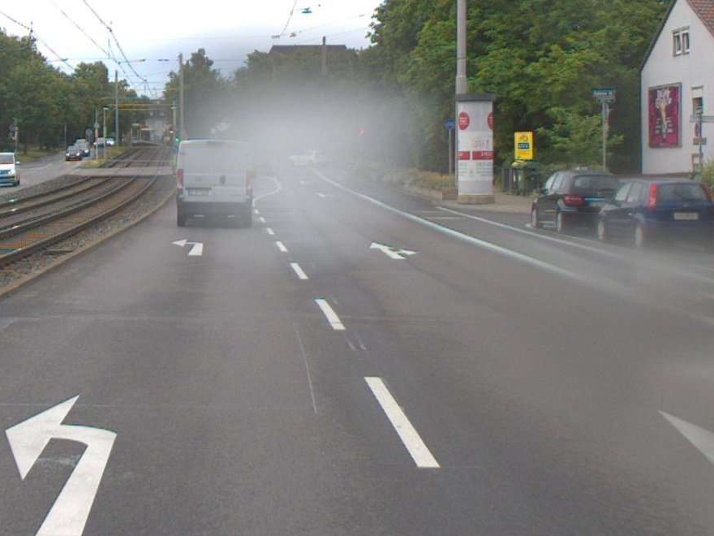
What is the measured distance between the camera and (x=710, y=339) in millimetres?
13151

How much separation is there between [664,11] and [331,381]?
61.3 meters

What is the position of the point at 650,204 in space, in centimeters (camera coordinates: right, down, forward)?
(611, -130, 2838)

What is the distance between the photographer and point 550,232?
3383 centimetres

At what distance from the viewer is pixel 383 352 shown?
1151cm

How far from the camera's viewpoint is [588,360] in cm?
1162

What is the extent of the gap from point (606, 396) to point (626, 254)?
669 inches

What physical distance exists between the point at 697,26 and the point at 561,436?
51.7 meters

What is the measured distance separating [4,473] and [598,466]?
316 cm

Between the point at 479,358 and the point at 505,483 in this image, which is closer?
the point at 505,483

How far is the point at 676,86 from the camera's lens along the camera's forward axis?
5929cm

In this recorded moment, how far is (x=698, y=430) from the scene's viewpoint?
334 inches

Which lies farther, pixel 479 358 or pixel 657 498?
pixel 479 358

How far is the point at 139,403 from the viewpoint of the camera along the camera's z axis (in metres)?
8.78

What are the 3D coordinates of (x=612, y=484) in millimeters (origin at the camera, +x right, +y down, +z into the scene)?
(1279, 1037, 6944)

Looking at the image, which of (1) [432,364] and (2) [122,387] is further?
(1) [432,364]

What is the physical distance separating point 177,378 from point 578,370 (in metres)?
3.28

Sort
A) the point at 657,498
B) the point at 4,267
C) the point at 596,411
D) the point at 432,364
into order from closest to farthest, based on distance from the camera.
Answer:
the point at 657,498
the point at 596,411
the point at 432,364
the point at 4,267

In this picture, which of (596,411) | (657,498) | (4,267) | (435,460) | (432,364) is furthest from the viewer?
(4,267)

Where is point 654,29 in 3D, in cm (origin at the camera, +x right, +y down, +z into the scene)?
(1442, -1111, 6539)

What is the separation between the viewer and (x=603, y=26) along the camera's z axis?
65.8m

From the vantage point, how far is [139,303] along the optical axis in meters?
15.3

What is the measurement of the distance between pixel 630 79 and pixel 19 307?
5408 cm
